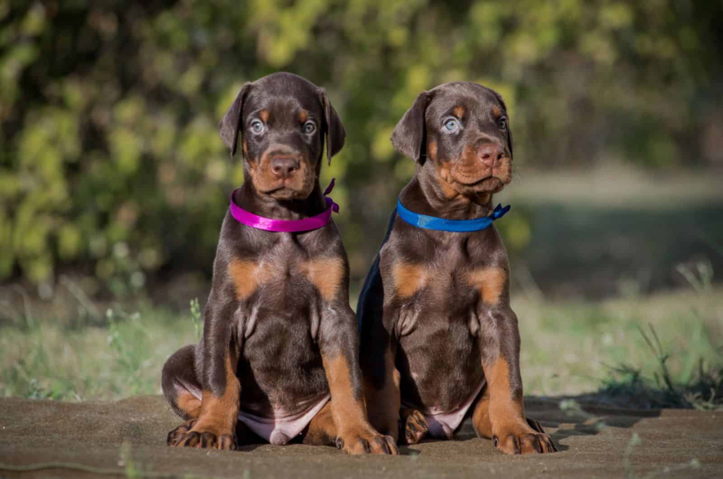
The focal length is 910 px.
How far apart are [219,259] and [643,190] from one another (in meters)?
27.1

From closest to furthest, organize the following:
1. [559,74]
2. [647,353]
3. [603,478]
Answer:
1. [603,478]
2. [647,353]
3. [559,74]

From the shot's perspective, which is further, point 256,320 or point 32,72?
point 32,72

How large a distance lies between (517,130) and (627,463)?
25.3ft

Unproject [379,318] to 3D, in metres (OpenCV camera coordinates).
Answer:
(0.09, 0.39, 4.50)

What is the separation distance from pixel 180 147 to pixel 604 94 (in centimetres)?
869

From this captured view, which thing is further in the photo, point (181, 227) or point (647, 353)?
point (181, 227)

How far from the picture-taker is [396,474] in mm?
3479

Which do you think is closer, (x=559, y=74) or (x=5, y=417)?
(x=5, y=417)

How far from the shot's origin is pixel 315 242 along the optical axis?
14.3ft

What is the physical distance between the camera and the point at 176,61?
10.6m

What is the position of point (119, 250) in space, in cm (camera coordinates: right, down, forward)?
(-210, 10, 786)

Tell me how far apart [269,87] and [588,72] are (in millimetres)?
12688

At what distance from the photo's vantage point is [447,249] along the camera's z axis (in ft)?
14.9

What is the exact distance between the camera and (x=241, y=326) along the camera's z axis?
4281mm

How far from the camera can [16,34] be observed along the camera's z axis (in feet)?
28.8

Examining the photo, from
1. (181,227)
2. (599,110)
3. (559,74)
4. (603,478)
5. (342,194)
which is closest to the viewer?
(603,478)

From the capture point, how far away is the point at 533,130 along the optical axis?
13.0 metres

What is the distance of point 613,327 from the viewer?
8008 mm

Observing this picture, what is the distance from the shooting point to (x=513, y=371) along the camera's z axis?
4328mm

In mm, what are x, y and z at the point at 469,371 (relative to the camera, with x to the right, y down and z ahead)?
(553, 675, 4633)

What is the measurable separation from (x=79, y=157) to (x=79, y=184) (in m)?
0.45

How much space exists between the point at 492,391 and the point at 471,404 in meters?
0.41
